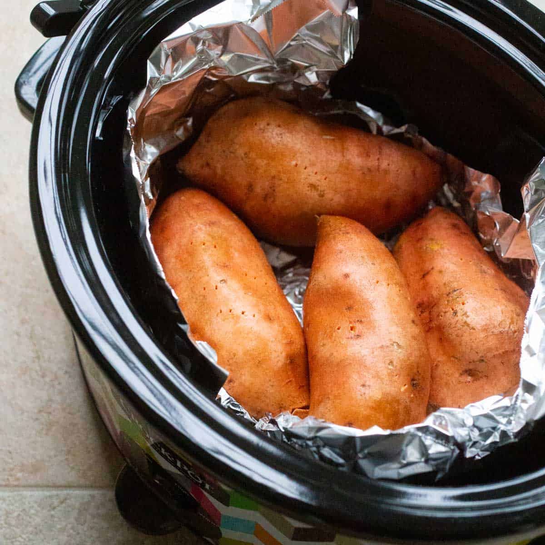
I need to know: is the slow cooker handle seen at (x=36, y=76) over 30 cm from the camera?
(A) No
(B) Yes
(B) Yes
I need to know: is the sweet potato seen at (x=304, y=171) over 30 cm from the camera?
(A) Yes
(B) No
(A) Yes
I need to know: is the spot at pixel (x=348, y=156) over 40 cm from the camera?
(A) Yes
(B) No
(A) Yes
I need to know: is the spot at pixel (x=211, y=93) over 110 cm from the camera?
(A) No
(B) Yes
(A) No
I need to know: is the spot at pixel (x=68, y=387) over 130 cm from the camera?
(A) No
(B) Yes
(A) No
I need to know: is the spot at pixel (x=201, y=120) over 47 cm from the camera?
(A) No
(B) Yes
(B) Yes
